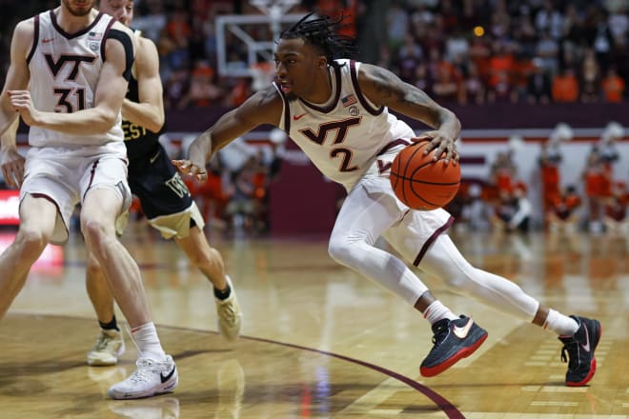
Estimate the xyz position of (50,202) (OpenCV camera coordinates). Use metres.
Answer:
(-1.25, -0.03, 4.89)

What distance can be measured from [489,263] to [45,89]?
710cm

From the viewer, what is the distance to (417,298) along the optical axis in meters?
4.89

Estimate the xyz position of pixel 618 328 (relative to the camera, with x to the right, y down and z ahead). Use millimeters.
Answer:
(2022, 788, 6840)

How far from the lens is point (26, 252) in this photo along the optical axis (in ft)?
15.6

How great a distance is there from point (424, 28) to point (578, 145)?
423 cm

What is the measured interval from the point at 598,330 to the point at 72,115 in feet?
9.25

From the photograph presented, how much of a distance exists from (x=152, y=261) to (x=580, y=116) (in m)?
8.36

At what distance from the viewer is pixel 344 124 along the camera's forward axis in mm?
5070

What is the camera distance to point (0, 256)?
193 inches

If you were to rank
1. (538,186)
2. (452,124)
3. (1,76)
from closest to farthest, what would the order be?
(452,124) → (538,186) → (1,76)

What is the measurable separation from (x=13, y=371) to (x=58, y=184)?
1.17 m

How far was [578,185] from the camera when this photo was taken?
17.2 meters

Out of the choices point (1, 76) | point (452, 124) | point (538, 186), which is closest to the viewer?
point (452, 124)

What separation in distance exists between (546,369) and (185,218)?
7.25 ft

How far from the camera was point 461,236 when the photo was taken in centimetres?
1544

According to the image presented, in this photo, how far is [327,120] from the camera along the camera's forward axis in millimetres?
5062

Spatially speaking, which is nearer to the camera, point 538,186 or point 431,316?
point 431,316

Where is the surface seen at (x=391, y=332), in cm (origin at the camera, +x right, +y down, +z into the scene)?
(50, 81, 675)

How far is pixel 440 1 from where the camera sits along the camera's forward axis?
20391 mm

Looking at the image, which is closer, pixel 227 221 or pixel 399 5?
pixel 227 221

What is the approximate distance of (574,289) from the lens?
889 cm

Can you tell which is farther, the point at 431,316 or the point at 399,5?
the point at 399,5
